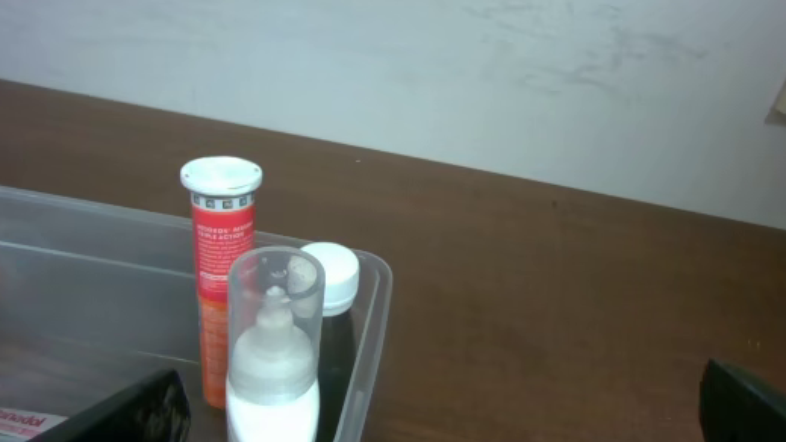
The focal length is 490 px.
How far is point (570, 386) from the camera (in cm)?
33.2
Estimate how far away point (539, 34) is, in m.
0.550
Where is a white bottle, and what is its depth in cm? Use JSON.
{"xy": [271, 379], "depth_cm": 15.8}
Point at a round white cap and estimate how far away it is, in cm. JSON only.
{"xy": [221, 174], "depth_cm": 21.7}
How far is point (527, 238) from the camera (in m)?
0.497
